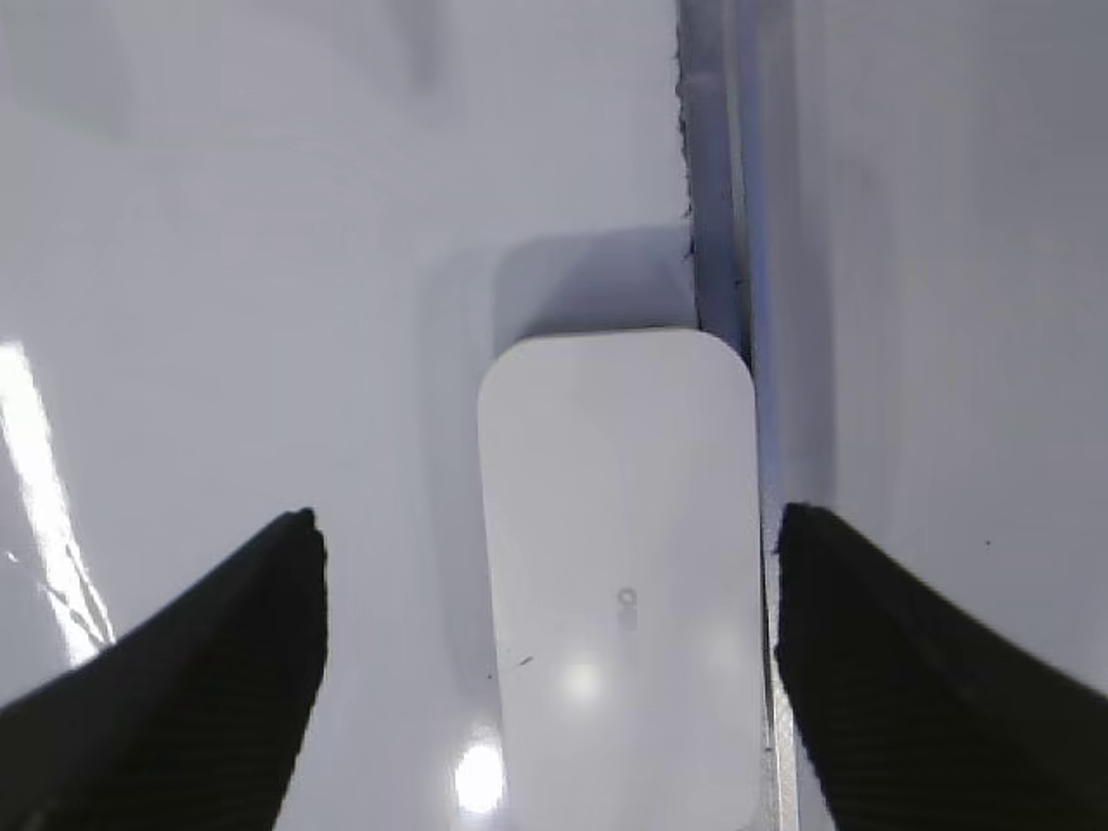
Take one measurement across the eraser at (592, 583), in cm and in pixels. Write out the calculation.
True span ≈ 6.3 cm
Edge pixels: (492, 588), (759, 577)
Span in pixels = √((759 - 492)² + (588 - 577)²) = 267 px
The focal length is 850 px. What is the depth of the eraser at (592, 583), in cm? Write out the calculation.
Distance from the camera = focal length × true span / span in pixels = 850 × 6.3 / 267 = 20.1 cm
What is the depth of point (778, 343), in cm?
21.7
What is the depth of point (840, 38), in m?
0.198
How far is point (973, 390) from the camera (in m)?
0.221
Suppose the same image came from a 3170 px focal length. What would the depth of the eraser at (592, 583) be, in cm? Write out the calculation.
Distance from the camera = focal length × true span / span in pixels = 3170 × 6.3 / 267 = 74.8 cm
